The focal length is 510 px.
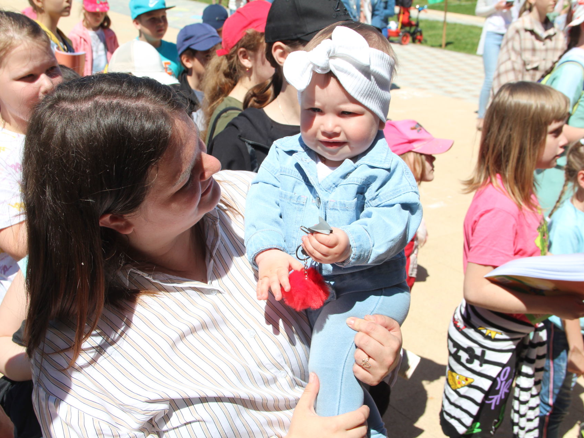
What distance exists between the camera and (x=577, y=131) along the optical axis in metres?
3.49

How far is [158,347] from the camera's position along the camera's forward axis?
1.43 metres

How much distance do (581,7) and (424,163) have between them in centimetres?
194

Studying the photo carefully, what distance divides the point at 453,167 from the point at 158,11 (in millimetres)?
4087

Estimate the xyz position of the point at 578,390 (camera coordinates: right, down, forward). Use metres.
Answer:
(1.89, 1.14, 3.32)

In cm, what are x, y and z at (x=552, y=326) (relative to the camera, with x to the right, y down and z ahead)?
(136, 56, 262)

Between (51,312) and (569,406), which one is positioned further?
(569,406)

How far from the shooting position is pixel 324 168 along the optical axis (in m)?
1.72

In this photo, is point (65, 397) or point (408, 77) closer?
point (65, 397)

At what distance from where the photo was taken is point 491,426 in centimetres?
252

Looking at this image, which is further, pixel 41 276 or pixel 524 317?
pixel 524 317

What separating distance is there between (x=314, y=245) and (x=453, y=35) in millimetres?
17799

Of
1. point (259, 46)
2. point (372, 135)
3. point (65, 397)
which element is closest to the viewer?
point (65, 397)

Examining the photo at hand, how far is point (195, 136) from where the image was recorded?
152cm

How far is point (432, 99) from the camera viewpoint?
9626 millimetres

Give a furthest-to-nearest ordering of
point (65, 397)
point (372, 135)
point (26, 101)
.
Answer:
point (26, 101), point (372, 135), point (65, 397)

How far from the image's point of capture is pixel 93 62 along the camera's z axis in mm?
5672

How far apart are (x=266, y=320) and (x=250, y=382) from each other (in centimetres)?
19

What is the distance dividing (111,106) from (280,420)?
39.8 inches

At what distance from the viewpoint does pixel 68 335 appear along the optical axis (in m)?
1.42

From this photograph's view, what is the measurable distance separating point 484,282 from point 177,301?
1415 millimetres

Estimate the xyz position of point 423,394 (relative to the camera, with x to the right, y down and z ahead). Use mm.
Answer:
(870, 1158, 3336)

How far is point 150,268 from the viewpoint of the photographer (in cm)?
157
